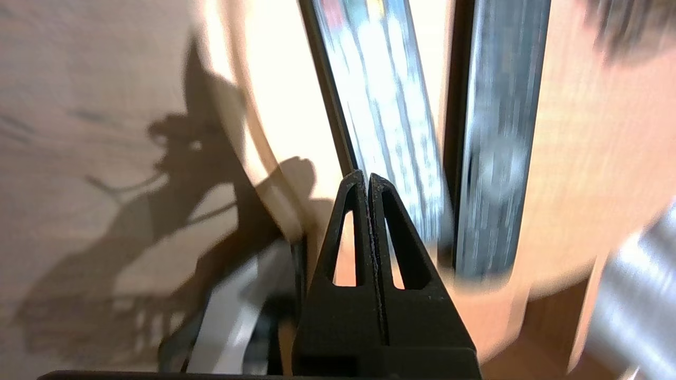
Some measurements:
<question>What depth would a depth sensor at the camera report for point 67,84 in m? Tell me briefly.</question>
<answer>0.639 meters from the camera.</answer>
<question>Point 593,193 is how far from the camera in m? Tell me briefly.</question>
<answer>Somewhere near 0.247 meters.</answer>
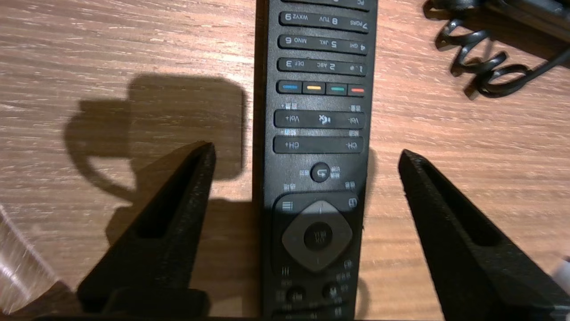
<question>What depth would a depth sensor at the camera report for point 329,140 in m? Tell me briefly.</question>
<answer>0.121 meters from the camera.</answer>
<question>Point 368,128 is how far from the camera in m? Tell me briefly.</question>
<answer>Somewhere near 0.125 meters.</answer>
